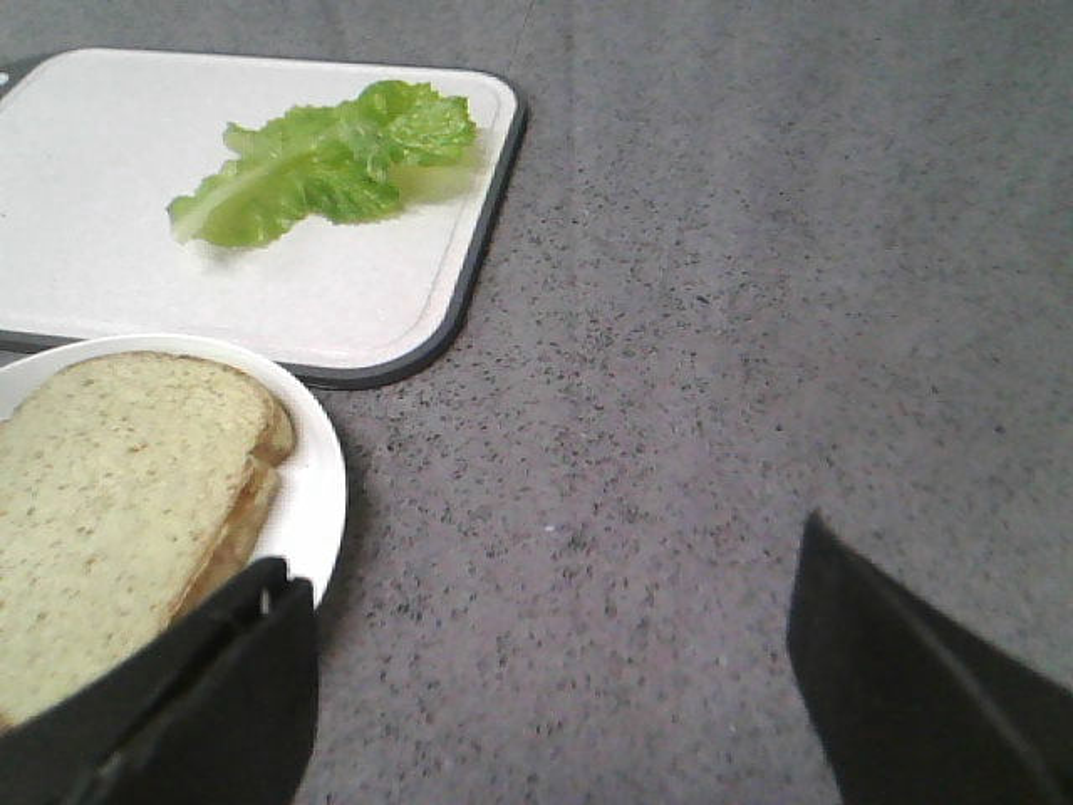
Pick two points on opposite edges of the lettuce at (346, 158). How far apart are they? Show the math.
Actual size ~ 15.0 cm
Endpoints: (168, 208), (474, 124)
Size in pixels = sqrt((474 - 168)**2 + (208 - 124)**2) = 317 px
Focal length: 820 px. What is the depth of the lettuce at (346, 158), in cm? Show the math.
Distance = focal length * actual size / size in pixels = 820 * 15.0 / 317 = 38.8 cm
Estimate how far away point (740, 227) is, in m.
0.400
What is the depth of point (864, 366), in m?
0.340
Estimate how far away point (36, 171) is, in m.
0.436
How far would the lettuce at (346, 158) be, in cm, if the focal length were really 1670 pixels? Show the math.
Distance = focal length * actual size / size in pixels = 1670 * 15.0 / 317 = 79.0 cm
